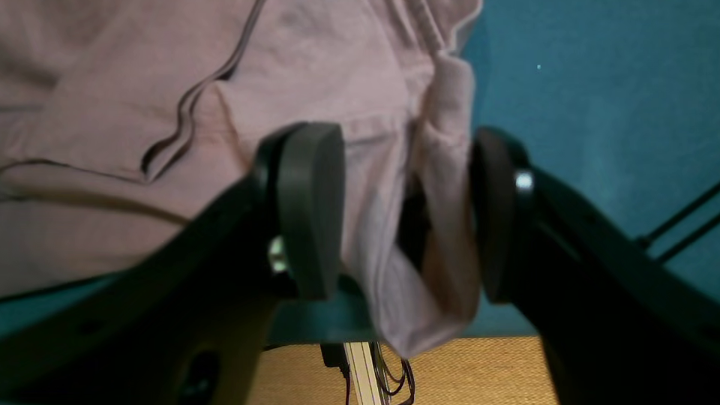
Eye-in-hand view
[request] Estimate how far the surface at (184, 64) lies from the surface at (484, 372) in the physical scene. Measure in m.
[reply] 0.912 m.
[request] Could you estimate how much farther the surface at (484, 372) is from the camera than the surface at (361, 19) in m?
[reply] 0.750 m.
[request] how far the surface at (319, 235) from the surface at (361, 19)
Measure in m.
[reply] 0.097 m.
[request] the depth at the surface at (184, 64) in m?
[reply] 0.177 m.
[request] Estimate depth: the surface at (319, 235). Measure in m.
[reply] 0.091 m.
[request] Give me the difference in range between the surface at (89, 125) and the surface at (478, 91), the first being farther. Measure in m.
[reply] 0.037 m.
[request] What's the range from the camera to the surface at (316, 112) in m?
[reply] 0.153 m.
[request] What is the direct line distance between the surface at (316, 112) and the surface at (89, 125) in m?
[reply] 0.109 m.
